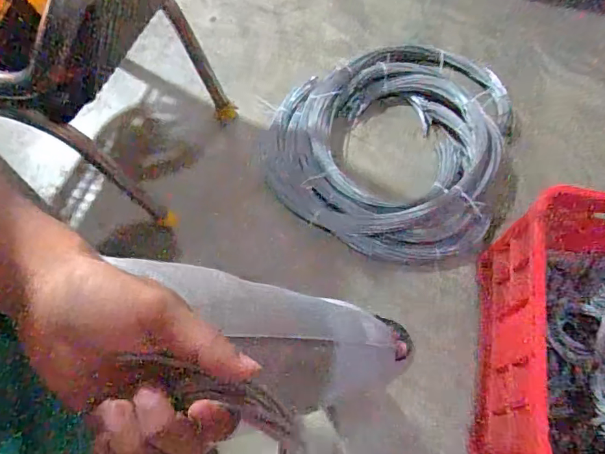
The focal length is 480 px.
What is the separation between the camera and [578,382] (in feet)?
3.254

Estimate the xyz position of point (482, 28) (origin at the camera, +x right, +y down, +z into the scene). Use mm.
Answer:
(624, -690, 1661)

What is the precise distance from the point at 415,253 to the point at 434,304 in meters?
0.126

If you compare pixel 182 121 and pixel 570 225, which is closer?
pixel 570 225

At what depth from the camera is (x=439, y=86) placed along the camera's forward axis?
1338mm

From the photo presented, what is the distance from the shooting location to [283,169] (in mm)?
1280

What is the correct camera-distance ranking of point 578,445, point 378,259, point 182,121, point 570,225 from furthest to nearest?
point 182,121, point 378,259, point 570,225, point 578,445

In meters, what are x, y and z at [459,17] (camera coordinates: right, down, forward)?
(0.546, -0.726, 1.661)

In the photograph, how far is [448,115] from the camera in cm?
131.7

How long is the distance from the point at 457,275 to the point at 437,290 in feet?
0.188

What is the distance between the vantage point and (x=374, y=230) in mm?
1171

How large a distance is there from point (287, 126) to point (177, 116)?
1.027 feet

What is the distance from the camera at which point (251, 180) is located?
1.291 meters

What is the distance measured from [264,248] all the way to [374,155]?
1.366 ft

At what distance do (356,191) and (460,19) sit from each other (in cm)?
88.5

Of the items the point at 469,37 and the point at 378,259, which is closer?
the point at 378,259

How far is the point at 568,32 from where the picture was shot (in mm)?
1537

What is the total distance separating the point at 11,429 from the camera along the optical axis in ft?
1.082

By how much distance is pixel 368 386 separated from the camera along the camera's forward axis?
112.4cm

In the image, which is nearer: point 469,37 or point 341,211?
point 341,211

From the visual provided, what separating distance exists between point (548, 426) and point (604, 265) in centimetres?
35.2

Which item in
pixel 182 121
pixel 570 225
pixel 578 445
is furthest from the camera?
pixel 182 121

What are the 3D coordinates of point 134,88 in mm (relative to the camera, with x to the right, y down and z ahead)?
(-481, -397, 1375)
